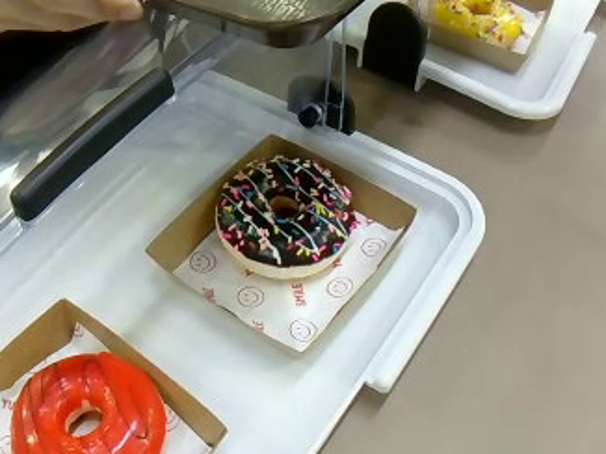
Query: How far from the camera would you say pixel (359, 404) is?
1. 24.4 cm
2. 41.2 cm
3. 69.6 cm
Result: 2
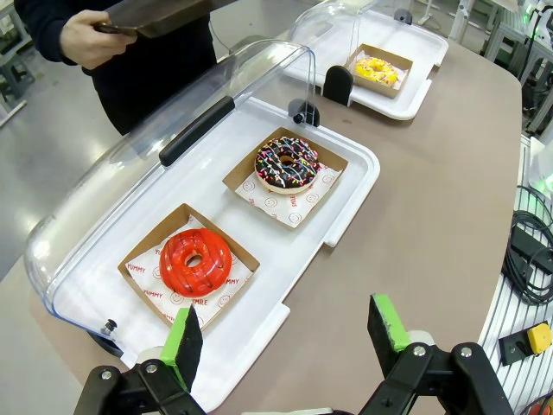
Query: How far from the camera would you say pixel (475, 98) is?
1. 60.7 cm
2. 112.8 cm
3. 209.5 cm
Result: 1
